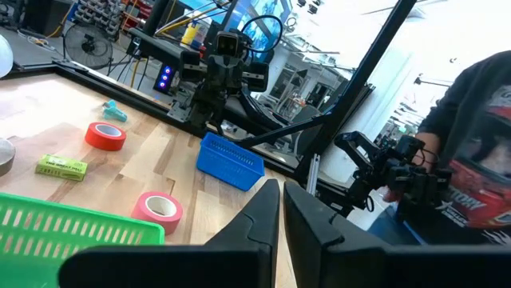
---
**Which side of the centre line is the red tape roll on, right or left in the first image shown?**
left

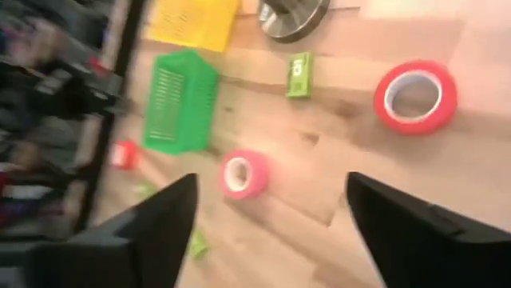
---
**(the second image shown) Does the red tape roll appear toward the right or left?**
right

